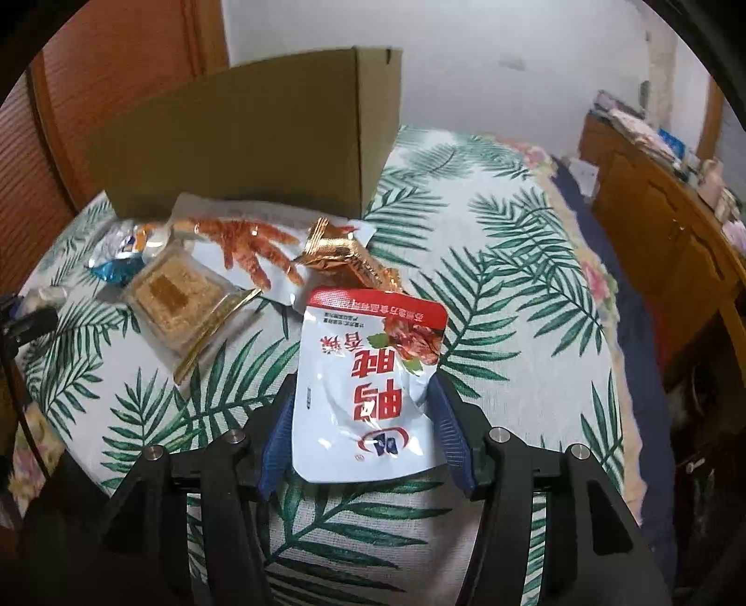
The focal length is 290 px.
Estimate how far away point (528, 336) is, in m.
0.139
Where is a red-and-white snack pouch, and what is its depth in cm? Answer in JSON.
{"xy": [369, 346], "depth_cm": 11.9}
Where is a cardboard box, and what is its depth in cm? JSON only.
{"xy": [301, 129], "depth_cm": 14.6}
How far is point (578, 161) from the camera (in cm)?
126.4
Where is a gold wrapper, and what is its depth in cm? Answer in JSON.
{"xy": [332, 251], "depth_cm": 13.6}
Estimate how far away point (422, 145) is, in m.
0.303
